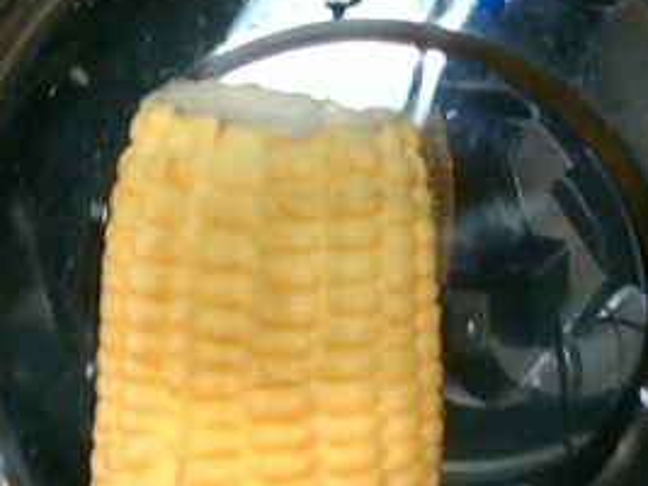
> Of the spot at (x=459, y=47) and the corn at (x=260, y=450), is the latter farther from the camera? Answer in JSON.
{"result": false}
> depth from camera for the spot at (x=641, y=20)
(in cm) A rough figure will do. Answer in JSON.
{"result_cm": 20}
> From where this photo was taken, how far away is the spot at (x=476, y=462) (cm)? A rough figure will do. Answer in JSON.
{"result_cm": 22}
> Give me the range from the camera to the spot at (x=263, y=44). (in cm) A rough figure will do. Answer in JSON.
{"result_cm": 21}
